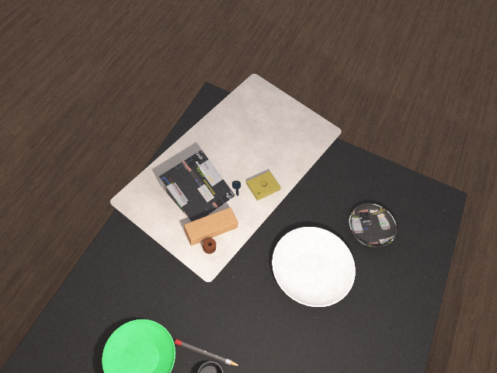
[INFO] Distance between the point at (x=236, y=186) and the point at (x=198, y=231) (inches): 6.1 inches
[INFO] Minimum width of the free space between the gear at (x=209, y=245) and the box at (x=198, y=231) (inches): 0.2 inches
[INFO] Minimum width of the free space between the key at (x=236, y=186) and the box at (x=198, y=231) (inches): 1.8 inches
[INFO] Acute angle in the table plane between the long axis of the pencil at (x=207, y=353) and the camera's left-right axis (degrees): 19 deg
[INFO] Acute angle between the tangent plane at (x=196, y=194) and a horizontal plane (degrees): 17 deg
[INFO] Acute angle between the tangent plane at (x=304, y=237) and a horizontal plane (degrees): 44 deg
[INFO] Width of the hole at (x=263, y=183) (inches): 0.7 inches
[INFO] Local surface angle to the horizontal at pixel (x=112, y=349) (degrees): 41 deg
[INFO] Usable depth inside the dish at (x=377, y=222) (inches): 0.7 inches
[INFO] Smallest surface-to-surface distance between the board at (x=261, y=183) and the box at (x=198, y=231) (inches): 2.8 inches
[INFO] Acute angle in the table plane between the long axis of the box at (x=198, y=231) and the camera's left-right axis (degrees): 26 deg
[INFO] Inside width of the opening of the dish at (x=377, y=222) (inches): 4.1 inches
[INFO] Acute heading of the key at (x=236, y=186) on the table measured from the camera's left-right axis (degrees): 85 deg
